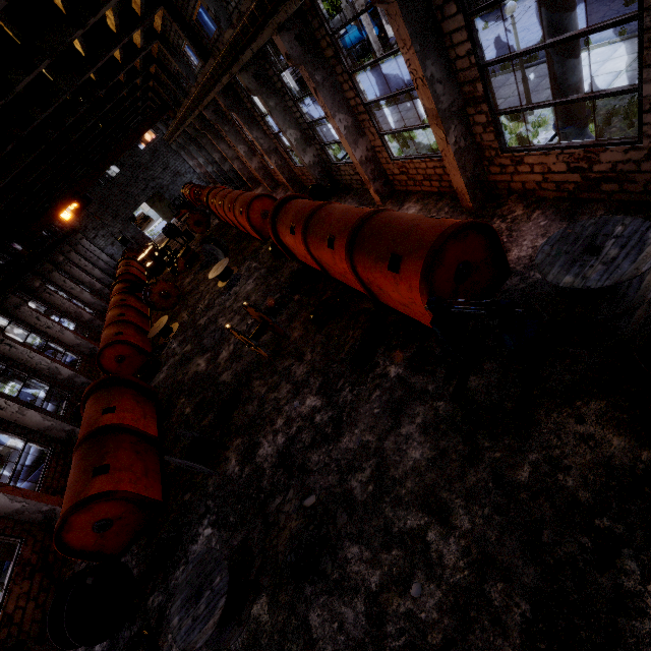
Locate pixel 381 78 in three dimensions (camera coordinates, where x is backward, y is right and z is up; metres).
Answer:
(-27.41, 4.75, 20.77)

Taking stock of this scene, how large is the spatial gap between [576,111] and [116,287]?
2868cm

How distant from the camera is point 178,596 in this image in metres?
6.69

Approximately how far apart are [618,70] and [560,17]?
660 cm

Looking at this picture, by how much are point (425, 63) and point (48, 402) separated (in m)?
28.3

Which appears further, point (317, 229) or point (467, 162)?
point (317, 229)

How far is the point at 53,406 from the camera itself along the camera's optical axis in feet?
68.6

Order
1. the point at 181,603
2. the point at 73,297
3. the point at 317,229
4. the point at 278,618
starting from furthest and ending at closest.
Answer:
the point at 73,297, the point at 317,229, the point at 181,603, the point at 278,618

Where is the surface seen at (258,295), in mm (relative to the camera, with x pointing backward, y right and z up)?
(-14844, -3038, 1368)

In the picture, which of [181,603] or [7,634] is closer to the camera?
[181,603]

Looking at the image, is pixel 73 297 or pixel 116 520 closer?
pixel 116 520

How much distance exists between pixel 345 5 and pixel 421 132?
155 ft

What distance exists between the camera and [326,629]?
17.8ft

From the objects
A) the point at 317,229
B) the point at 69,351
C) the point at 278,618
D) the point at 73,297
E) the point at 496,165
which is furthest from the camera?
the point at 73,297

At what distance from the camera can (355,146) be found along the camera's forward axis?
11758 millimetres

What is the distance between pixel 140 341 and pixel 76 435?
5404 mm

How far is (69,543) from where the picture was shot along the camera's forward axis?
8.72 meters

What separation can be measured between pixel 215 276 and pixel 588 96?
1610 cm

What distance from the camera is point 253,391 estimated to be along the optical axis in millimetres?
10664

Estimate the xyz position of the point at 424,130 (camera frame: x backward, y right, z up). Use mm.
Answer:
(-16234, 4946, 9715)

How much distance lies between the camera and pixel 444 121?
311 inches

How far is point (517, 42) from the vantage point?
33.9 ft

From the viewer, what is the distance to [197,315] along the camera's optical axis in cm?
1797
